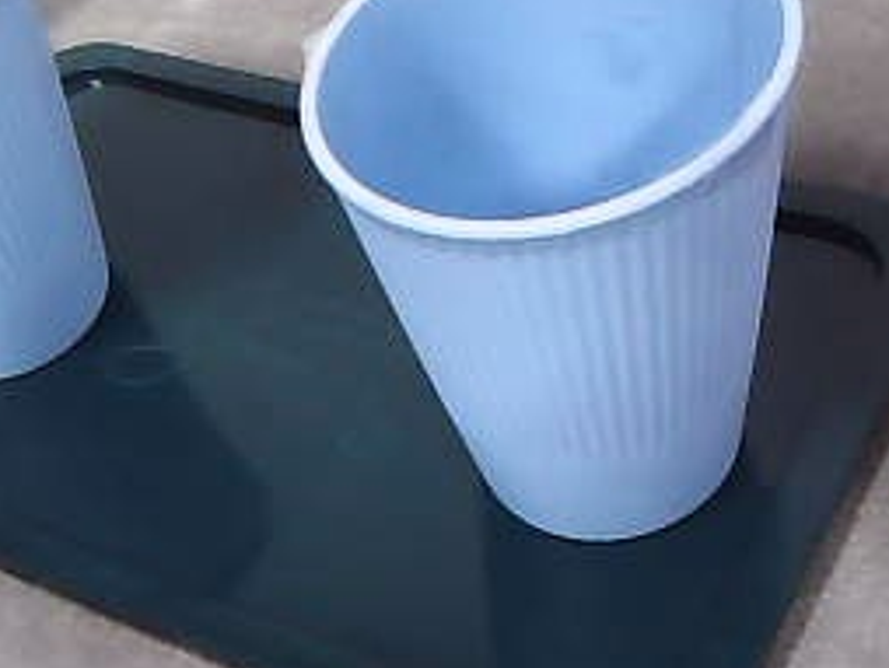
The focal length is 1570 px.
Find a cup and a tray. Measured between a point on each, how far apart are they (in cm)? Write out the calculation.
Cup: pixel (547, 99), depth ≈ 31.5 cm
Tray: pixel (243, 477), depth ≈ 36.6 cm
Offset in the image plane ≈ 9.7 cm
Depth offset = 36.6 − 31.5 = 5.1 cm
Distance = √(offset in the image plane² + depth offset²) = √(9.7² + 5.1²) = 11.0 cm
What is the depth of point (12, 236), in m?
0.36
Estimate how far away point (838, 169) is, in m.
0.38
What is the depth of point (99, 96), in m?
0.46
